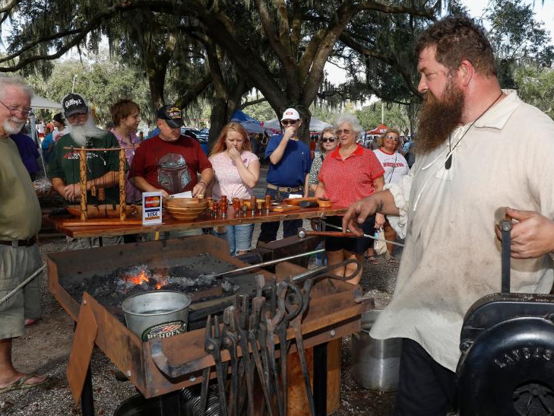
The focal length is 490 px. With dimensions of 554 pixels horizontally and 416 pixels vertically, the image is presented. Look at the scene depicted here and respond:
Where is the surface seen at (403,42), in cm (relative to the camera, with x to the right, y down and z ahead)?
(429, -563, 1634)

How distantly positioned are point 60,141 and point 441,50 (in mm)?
3418

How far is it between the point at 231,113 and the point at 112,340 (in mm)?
15599

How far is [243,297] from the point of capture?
1.78 meters

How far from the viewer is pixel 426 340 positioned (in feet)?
5.84

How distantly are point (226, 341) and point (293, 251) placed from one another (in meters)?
1.59

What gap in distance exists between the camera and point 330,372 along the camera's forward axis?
2.98m

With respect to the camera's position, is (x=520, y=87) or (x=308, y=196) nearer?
(x=308, y=196)

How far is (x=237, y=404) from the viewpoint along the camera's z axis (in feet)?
5.77

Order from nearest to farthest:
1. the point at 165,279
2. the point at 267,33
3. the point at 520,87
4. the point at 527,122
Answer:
the point at 527,122
the point at 165,279
the point at 267,33
the point at 520,87

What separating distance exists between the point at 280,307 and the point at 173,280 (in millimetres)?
1114

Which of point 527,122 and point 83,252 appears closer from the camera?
point 527,122

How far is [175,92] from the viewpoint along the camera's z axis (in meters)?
23.0

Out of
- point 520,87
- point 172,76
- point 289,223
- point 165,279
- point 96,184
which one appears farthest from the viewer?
point 520,87

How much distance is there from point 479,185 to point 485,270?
29 centimetres

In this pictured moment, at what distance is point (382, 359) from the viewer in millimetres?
3270

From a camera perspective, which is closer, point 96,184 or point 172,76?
point 96,184

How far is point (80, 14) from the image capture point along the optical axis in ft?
48.4

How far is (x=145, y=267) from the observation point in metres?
3.08

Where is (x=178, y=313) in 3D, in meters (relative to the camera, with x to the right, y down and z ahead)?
(-0.37, 0.40, 1.88)

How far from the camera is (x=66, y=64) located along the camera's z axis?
52.1 metres

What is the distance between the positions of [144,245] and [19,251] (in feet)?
2.33

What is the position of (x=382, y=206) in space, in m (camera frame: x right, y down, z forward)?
(0.48, -0.01, 2.20)
